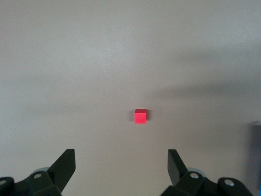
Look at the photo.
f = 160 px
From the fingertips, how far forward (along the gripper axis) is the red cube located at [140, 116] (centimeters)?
Approx. 29.7cm
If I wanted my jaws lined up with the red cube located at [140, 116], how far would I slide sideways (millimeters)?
Right: 36mm
